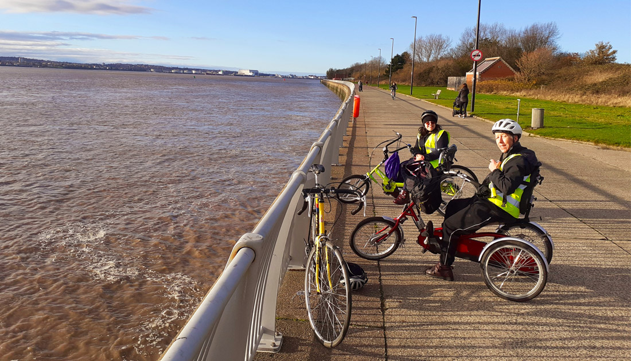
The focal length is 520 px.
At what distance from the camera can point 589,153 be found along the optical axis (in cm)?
1301

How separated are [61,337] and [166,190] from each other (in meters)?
6.54

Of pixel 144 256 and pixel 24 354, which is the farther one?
pixel 144 256

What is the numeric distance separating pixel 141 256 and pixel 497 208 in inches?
200

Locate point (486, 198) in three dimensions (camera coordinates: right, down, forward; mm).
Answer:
(1498, 161, 4512)

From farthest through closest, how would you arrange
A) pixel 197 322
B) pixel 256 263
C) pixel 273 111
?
1. pixel 273 111
2. pixel 256 263
3. pixel 197 322

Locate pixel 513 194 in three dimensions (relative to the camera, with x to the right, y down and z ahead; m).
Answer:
(1.70, 0.12, 4.42)

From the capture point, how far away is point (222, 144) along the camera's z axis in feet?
64.7

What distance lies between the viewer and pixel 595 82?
1982 inches

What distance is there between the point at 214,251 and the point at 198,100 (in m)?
48.4

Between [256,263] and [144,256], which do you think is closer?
[256,263]

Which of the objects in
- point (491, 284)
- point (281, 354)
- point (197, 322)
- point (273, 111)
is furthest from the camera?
point (273, 111)

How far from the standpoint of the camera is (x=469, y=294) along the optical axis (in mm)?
4555

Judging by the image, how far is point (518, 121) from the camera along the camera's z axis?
1986 centimetres

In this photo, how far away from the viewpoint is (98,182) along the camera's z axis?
12844 mm

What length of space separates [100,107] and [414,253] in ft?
133

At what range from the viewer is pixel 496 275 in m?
4.53

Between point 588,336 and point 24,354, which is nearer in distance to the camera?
point 588,336

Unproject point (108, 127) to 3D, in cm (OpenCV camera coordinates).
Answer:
(-1066, -274, 2652)

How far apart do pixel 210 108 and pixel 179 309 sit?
38.0 meters

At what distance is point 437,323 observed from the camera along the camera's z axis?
399cm

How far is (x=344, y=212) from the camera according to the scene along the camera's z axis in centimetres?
720

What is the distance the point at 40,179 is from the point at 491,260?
40.1 feet
